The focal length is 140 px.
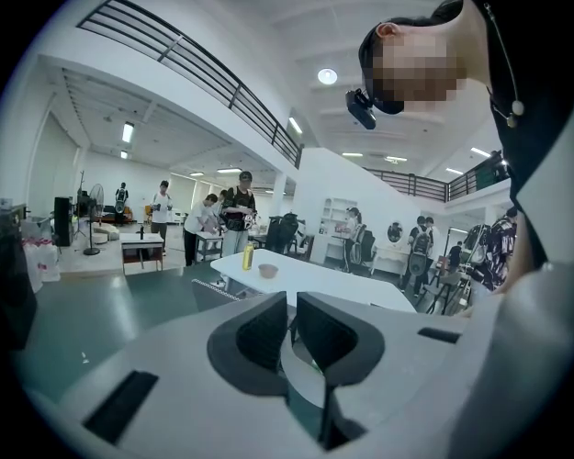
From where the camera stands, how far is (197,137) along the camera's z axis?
238.3cm

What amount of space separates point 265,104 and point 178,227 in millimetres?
5679

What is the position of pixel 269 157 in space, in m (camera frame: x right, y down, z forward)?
(-0.404, -1.662, 2.952)

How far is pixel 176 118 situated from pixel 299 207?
12.100ft

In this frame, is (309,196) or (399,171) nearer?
(309,196)

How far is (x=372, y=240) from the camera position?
3.369 metres

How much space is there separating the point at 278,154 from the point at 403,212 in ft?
12.200

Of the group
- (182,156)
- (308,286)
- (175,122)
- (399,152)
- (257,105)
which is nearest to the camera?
(308,286)

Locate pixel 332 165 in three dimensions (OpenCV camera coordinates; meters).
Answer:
(1.362, -1.927, 3.842)

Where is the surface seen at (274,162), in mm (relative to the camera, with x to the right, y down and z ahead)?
(-314, -1642, 3148)

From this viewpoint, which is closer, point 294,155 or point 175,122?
point 175,122

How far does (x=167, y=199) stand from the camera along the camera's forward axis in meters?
2.391

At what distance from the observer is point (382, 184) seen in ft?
10.891

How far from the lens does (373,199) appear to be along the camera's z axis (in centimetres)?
340.1

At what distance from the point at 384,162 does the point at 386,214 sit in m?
4.964

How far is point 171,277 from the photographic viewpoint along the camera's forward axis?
1.525 metres

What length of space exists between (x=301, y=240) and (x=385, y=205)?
2.523m

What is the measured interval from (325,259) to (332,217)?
118.5 cm

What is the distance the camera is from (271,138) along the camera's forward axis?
3070 mm

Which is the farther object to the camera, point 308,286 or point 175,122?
point 175,122

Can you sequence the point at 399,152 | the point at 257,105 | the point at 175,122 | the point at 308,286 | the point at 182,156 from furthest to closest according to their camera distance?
the point at 399,152 → the point at 182,156 → the point at 257,105 → the point at 175,122 → the point at 308,286

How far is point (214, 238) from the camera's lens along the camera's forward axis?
232.8 centimetres

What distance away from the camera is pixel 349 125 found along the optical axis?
15.660 ft
